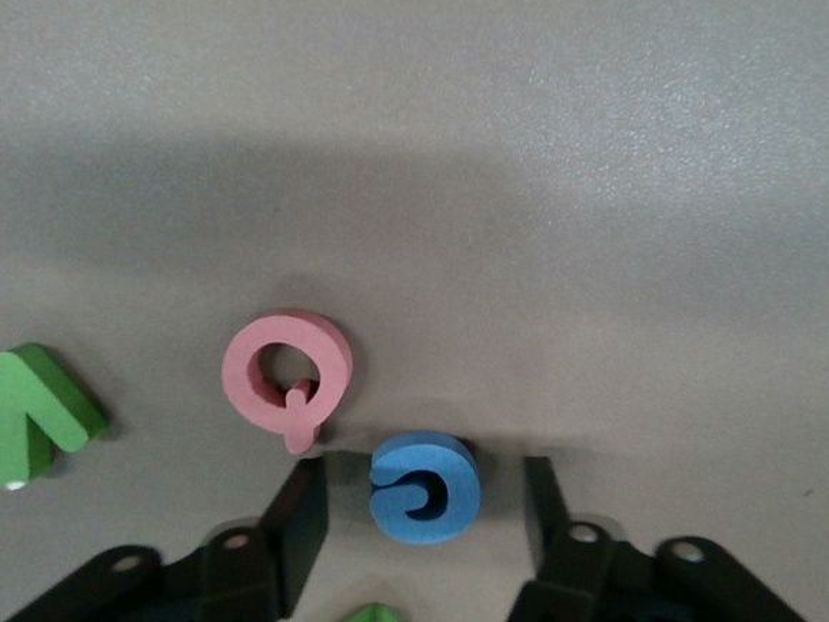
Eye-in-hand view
the blue curled letter breadth - 3.0 centimeters
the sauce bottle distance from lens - sauce bottle not found
